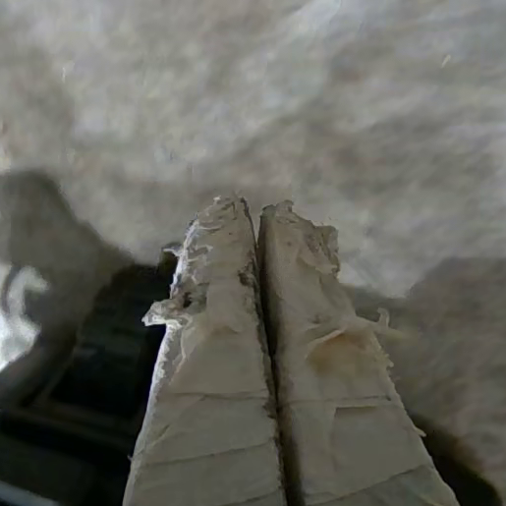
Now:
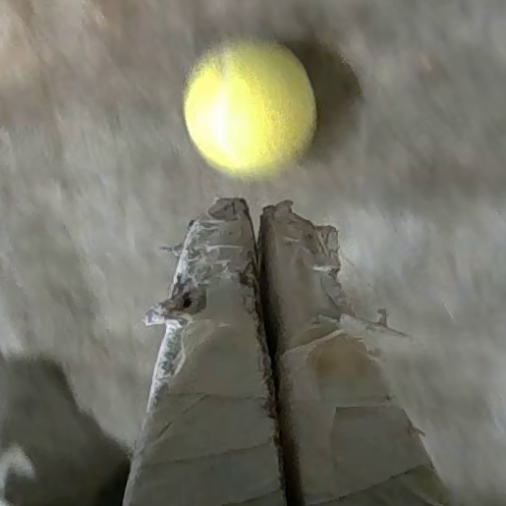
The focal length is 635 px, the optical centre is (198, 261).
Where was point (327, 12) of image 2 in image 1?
out of view
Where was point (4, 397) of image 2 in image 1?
[4, 218]
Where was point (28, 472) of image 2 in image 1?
[43, 290]
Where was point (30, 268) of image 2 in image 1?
out of view
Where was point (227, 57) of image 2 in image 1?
out of view
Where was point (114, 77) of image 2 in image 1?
out of view
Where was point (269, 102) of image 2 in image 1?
out of view
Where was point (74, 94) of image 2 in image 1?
out of view
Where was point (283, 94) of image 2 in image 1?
out of view
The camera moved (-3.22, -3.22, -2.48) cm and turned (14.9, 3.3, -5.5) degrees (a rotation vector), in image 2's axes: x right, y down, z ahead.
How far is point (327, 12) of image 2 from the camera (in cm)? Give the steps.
Match in image 1: out of view, so can't triangulate
Depth ≈ 32.3 cm
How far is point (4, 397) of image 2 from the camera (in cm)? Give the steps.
Match in image 1: (4, 218)
Lens distortion: small
With the camera's turn undone = (4, 218) rotated by (-14.9, -3.3, 5.5) degrees = (-43, 364)
Parallax in x = -43 − 4 = -47 px
Pixels from centre = -43 − 198 = -241 px
Depth = (focal length × move right − pixels from centre × move ahead) ÷ parallax = (635 × (-3.22) − (-241) × (-2.48)) ÷ (-47) = (-2044.7 − 597.68) ÷ (-47) = -2642.38 ÷ (-47) = 56.2 cm
